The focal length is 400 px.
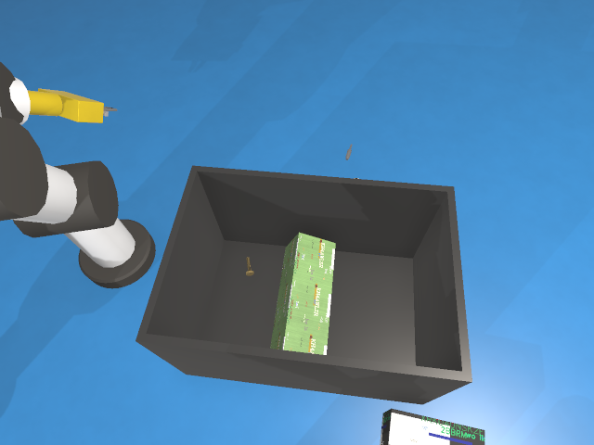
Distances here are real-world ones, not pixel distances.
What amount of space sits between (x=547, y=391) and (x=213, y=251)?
1.927 ft

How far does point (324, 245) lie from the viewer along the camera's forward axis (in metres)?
0.681

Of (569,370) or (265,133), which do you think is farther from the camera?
(265,133)

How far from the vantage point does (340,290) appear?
0.714 m

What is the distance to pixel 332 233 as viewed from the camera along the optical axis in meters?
0.696

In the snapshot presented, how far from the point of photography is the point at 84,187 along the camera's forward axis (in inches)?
21.49

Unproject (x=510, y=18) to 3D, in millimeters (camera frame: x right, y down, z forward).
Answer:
(597, -571, 1108)

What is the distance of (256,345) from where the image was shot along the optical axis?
66.9cm

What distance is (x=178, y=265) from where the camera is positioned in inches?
21.57

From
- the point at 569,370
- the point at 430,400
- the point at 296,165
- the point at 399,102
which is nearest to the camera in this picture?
the point at 430,400

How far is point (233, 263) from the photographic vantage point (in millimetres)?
746

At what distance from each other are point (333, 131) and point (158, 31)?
24.32 inches

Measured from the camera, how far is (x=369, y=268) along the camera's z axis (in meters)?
0.734

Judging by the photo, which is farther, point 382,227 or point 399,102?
point 399,102

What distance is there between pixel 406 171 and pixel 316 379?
1.613 feet

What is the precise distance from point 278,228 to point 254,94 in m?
0.435

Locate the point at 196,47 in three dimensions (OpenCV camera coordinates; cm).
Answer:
(-27.4, -47.6, 108.1)

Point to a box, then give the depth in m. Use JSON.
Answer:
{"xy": [304, 296], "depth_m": 0.626}
